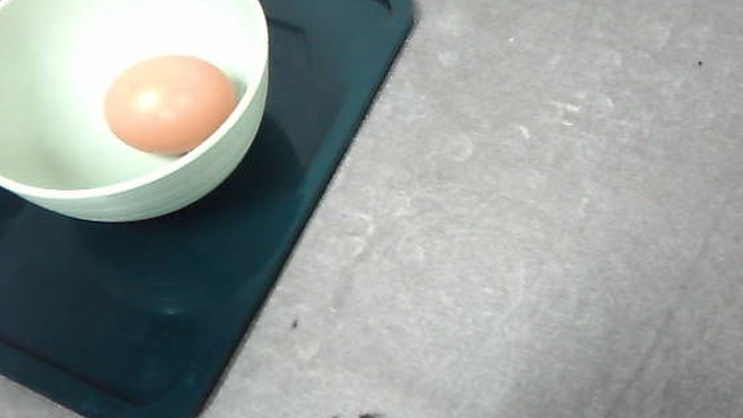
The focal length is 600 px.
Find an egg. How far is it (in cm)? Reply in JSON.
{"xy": [169, 101], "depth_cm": 26.5}
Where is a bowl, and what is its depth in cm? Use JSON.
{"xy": [36, 67], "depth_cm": 26.6}
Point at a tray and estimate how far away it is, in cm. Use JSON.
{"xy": [118, 320], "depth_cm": 26.5}
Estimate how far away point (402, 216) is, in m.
0.28
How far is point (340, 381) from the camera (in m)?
0.25
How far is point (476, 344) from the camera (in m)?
0.25
